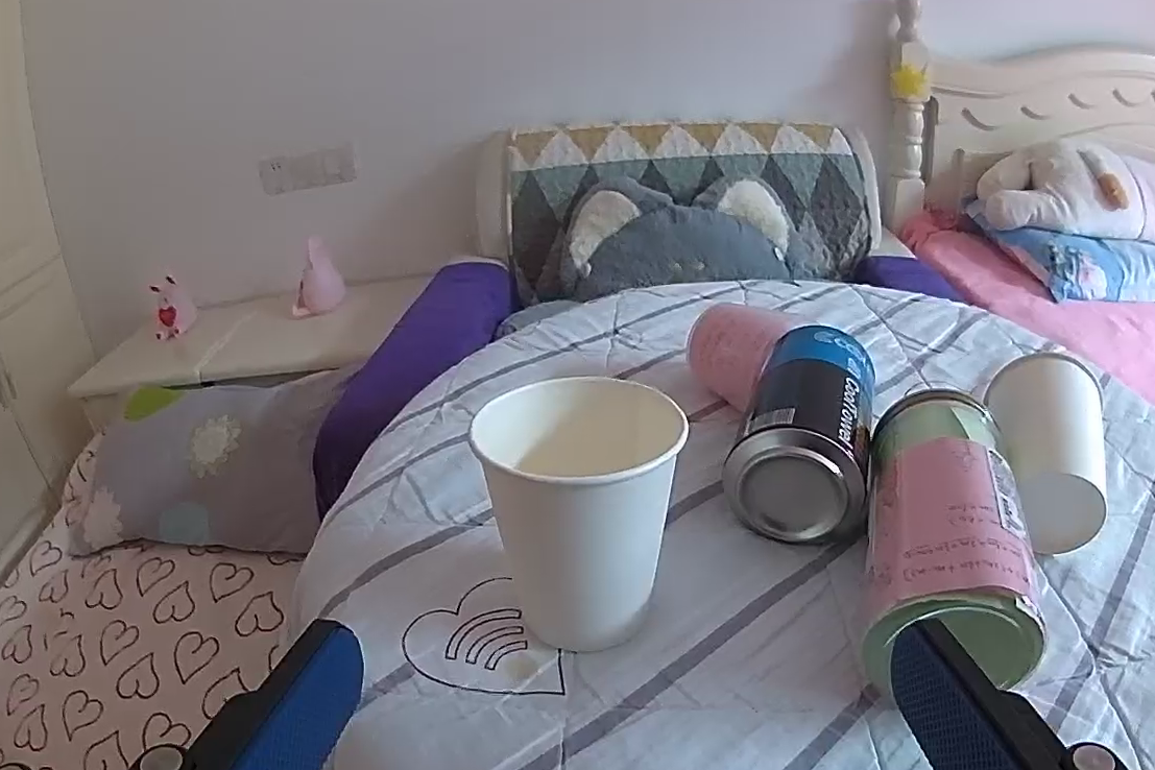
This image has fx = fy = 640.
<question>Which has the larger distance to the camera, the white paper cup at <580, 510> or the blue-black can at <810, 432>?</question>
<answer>The blue-black can is further away.</answer>
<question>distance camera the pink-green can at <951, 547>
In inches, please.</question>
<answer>7.7 inches, roughly.</answer>
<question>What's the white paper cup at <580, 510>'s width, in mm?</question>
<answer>I'd estimate 62 millimeters.</answer>
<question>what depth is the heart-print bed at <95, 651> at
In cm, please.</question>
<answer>The heart-print bed at <95, 651> sits about 72.7 centimeters away.</answer>
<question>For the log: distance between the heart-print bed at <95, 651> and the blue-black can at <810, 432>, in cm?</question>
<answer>About 108.5 centimeters.</answer>
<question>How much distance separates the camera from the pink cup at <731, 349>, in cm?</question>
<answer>It's about 36.8 centimeters away.</answer>
